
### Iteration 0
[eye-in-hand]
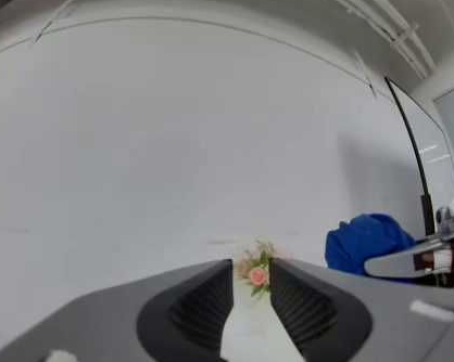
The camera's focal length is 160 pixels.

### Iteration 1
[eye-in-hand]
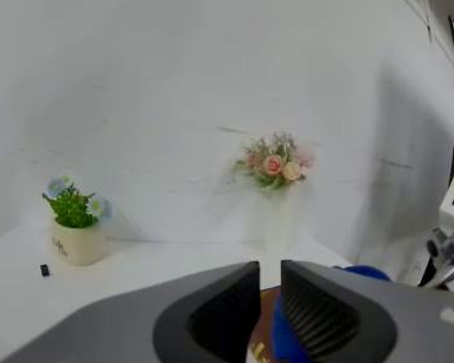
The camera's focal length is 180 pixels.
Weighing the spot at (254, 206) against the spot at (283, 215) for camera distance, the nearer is the spot at (283, 215).
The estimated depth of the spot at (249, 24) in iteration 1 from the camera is 411 millimeters.
